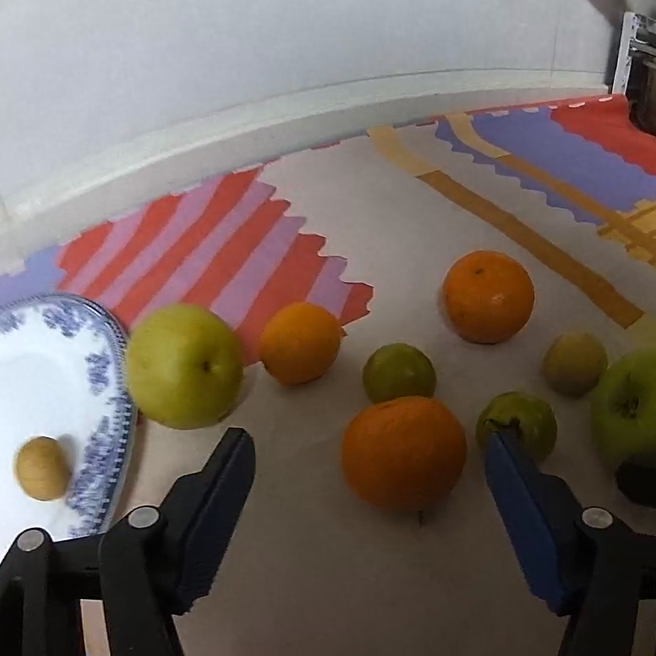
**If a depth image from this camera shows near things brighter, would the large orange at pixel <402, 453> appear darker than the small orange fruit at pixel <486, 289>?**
No

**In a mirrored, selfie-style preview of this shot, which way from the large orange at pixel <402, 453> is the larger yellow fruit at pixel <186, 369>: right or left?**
Right

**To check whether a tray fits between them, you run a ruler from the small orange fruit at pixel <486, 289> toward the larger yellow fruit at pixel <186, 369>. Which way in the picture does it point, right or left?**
Left

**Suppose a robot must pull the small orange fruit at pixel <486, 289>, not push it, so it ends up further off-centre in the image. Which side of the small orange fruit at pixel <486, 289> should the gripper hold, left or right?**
Right

